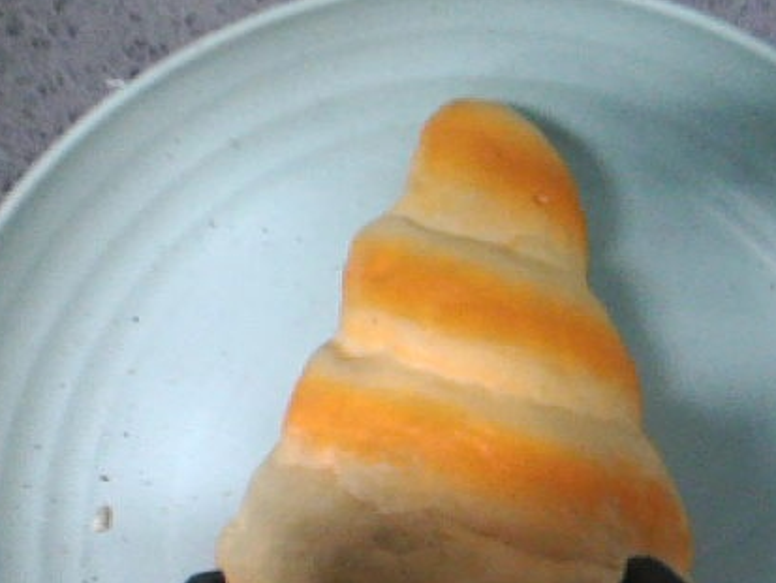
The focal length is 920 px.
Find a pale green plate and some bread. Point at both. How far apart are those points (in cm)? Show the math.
Pale green plate: at (51, 427), depth ≈ 17.3 cm
Bread: at (463, 501), depth ≈ 12.7 cm
Offset in the image plane ≈ 7.6 cm
Depth offset = 17.3 - 12.7 = 4.6 cm
Straight-line distance = √(offset in the image plane² + depth offset²) = √(7.6² + 4.6²) = 8.9 cm
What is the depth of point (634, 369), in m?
0.154
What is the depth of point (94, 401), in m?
0.175
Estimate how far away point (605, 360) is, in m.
0.147
